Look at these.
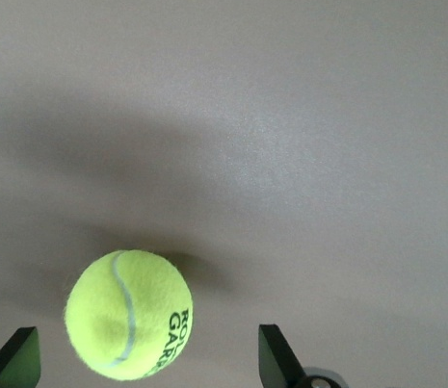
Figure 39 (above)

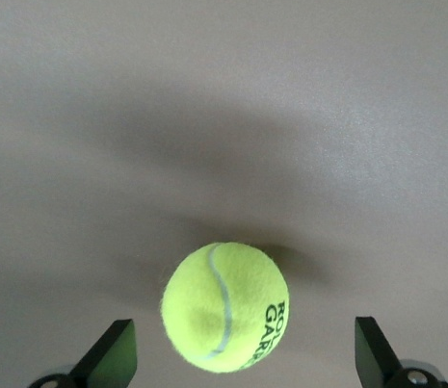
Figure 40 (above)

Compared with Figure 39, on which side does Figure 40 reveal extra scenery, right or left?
left
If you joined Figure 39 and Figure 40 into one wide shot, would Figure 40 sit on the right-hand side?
no
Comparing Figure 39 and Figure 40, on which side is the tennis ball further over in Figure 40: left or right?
right
